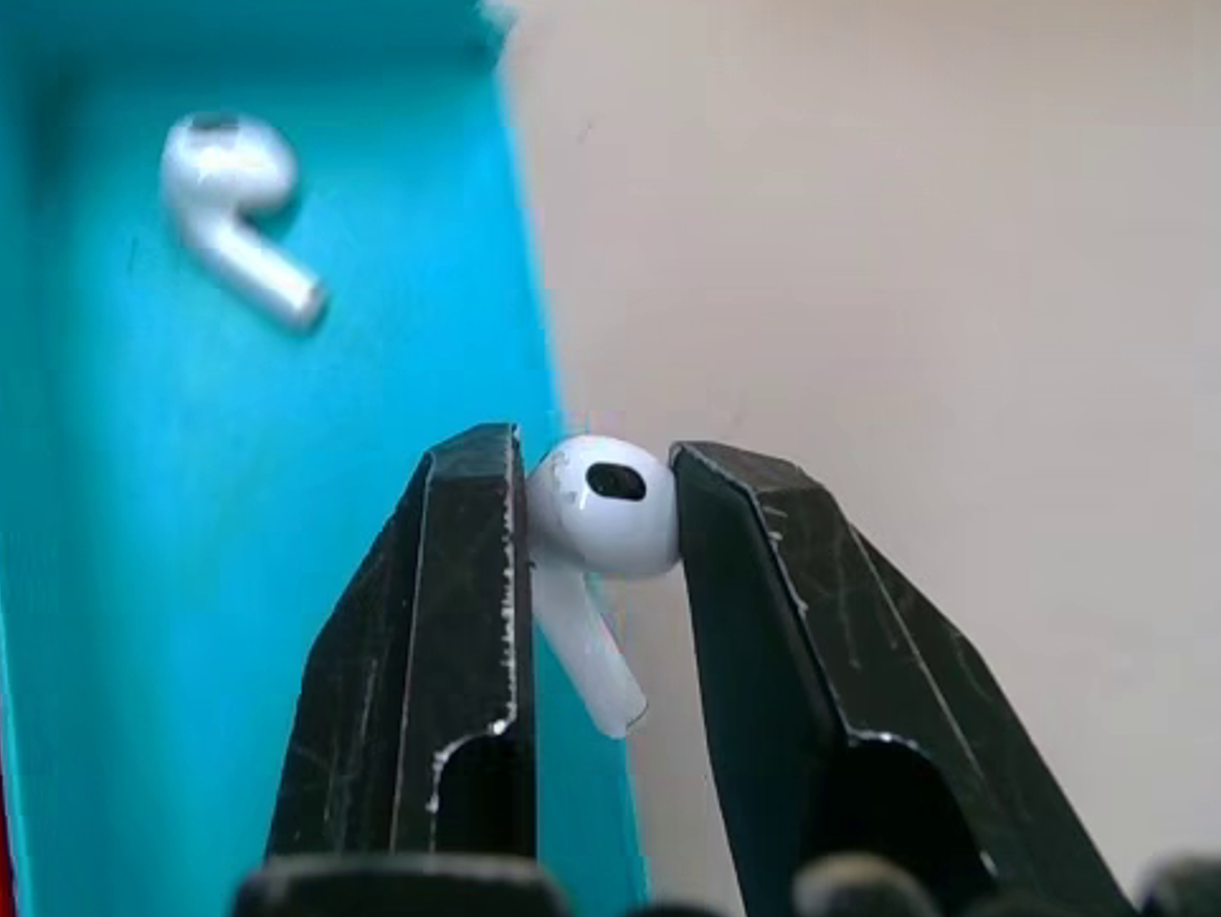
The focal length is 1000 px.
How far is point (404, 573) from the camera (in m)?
0.072
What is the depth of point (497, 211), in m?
0.157
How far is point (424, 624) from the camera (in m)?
0.067
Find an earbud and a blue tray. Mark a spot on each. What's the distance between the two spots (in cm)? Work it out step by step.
Earbud: at (226, 163), depth ≈ 14.1 cm
Blue tray: at (193, 467), depth ≈ 14.1 cm
Offset in the image plane ≈ 4.3 cm
Depth offset = 14.1 - 14.1 = 0.0 cm
Straight-line distance = sqrt(offset in the image plane^2 + depth offset^2) = sqrt(4.3^2 + 0.0^2) = 4.3 cm
